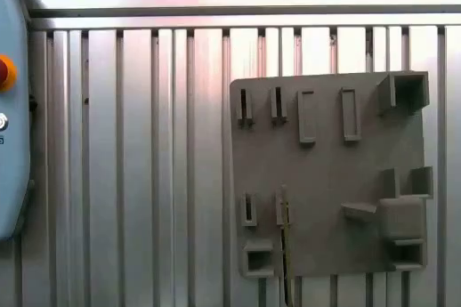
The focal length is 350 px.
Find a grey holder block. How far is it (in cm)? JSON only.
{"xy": [403, 91], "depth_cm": 37.5}
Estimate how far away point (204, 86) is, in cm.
39.1
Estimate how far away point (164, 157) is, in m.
0.392
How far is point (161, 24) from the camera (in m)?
0.390
